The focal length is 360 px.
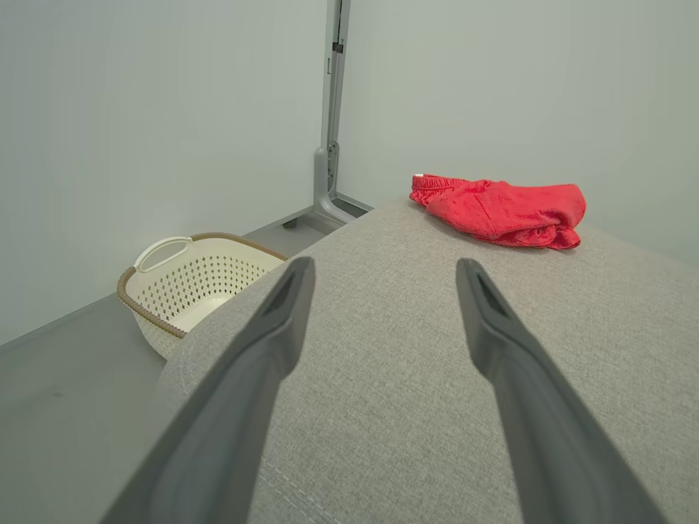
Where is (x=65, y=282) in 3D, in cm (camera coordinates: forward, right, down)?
(60.0, -46.2, 3.2)

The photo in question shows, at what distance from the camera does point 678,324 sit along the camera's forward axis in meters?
0.302

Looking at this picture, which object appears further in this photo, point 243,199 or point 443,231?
point 243,199

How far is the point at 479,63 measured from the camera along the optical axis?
28.97 inches

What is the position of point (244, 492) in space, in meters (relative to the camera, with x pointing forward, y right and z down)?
(0.067, -0.019, 0.042)

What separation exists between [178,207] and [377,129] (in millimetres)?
544

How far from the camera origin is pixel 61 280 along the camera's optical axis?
594 millimetres

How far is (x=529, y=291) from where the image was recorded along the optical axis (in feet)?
1.076

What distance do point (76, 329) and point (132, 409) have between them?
242mm

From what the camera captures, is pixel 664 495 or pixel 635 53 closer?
pixel 664 495

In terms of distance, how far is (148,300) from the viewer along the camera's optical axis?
0.687 metres

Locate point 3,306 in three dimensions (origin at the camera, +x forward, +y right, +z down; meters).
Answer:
(0.546, -0.515, 0.067)

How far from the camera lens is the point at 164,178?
2.163ft

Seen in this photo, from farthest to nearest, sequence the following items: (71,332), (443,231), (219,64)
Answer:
(71,332)
(219,64)
(443,231)

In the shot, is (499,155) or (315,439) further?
(499,155)

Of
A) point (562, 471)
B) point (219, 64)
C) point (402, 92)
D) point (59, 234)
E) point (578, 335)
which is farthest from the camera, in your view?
point (402, 92)

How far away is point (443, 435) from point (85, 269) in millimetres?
645

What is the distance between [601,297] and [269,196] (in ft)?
2.403

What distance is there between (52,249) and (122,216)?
0.363 feet

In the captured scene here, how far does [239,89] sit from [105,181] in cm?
29.6

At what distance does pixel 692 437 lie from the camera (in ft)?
0.711

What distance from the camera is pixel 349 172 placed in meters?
1.079

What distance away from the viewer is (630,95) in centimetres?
60.2
